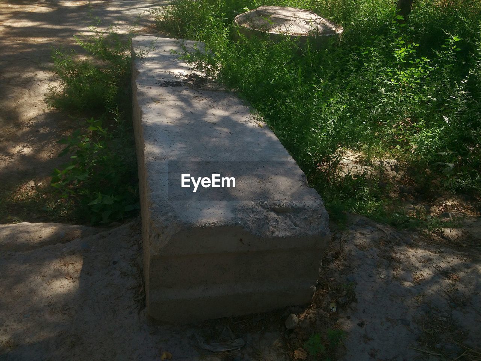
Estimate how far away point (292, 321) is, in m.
2.283
